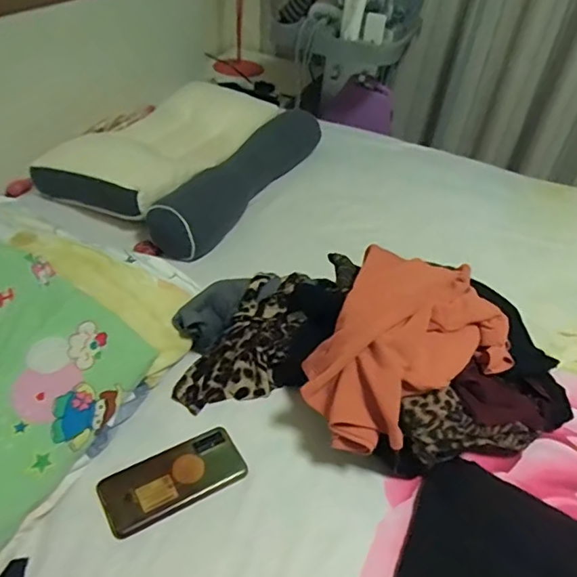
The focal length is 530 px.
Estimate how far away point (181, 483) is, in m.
0.617
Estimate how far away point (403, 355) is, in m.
0.631
